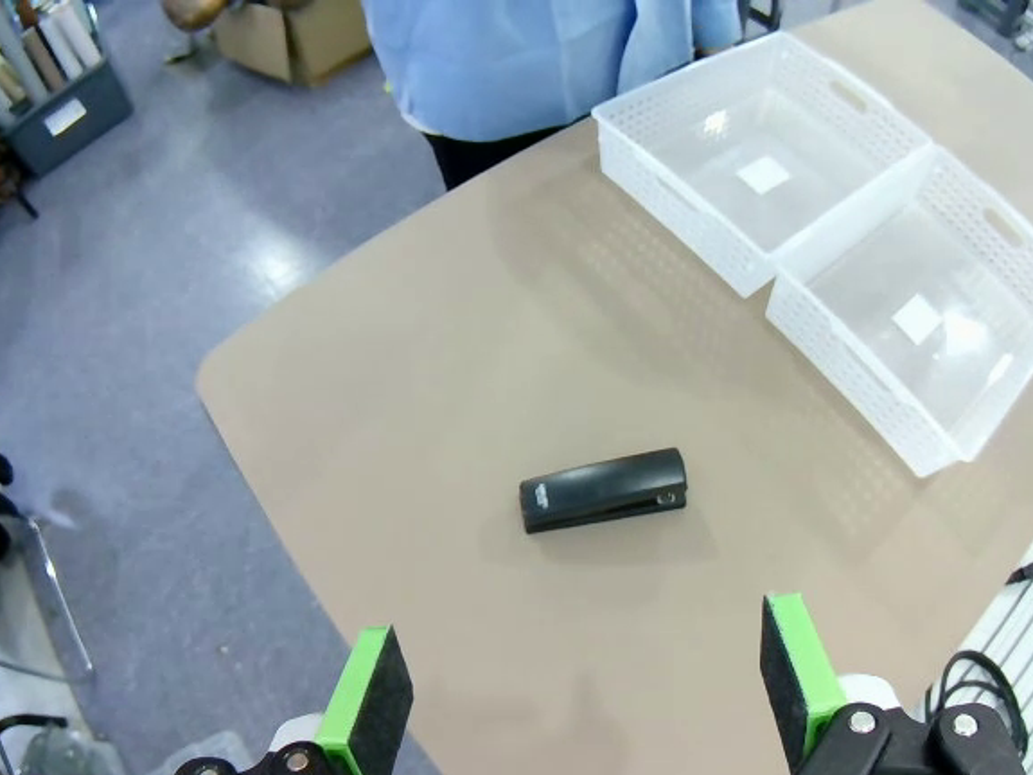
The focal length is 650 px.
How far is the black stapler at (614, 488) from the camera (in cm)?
44.1
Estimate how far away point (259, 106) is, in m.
2.02
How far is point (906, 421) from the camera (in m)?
0.44
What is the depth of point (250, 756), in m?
1.22
